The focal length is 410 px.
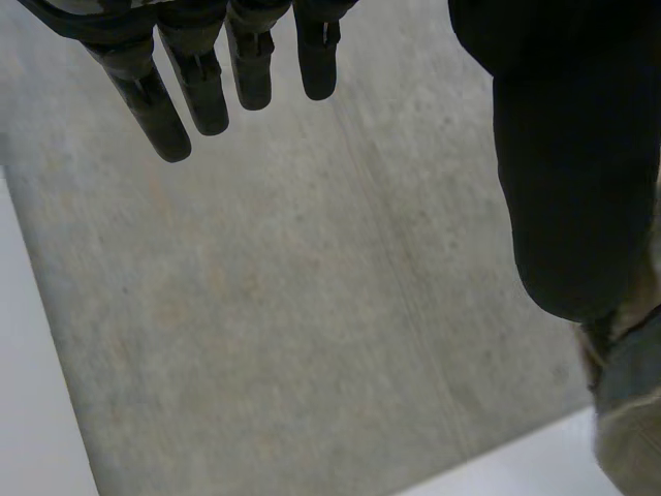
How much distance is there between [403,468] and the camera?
677 mm

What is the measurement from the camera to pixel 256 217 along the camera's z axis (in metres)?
0.702

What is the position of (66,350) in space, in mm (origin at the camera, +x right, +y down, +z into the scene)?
(-426, 160, 646)

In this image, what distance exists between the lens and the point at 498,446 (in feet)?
2.281

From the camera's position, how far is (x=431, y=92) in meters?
0.761

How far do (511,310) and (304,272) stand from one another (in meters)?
0.380

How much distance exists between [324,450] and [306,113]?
0.584m

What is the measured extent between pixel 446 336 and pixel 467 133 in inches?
14.85

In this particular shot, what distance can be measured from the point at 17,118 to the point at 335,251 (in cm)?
58.7

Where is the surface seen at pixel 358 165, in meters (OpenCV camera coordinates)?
(0.049, -0.154, 0.731)

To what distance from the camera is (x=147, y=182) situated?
0.690 metres

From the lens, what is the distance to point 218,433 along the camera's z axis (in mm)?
655

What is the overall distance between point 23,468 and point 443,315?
0.631 m

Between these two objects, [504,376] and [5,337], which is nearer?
[5,337]

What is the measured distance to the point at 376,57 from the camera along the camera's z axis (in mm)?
759

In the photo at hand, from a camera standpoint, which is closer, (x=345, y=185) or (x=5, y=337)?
(x=5, y=337)

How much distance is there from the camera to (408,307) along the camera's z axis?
0.711m

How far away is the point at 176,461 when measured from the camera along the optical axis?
25.37 inches

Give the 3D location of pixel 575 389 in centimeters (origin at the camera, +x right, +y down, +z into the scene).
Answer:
(44.0, 24.8, 72.4)

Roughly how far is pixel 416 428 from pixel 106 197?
65.5 cm
